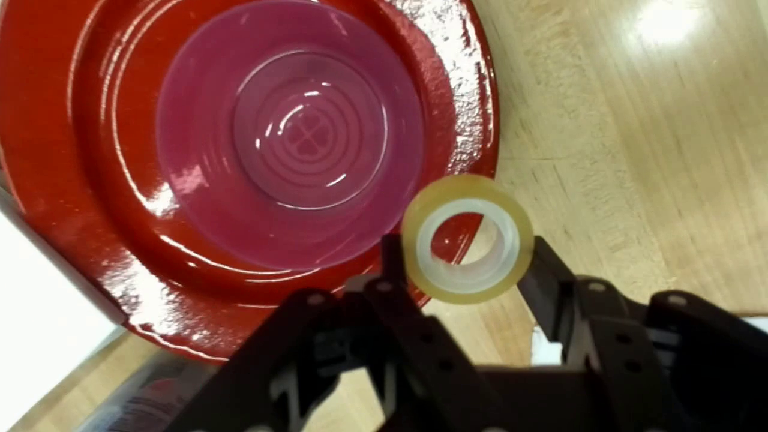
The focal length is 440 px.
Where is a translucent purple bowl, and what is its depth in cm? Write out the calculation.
Position in the image: (309, 138)
Endpoints: (156, 135), (423, 135)
Size in the image = 423 - 156 = 267 px
Real size ~ 14.8 cm
Depth = focal length * real size / size in the image = 440 * 14.8 / 267 = 24.4 cm
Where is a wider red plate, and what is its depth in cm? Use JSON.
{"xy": [45, 138], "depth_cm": 23.5}
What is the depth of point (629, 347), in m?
0.092
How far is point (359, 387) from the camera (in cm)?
28.2
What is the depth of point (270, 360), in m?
0.093
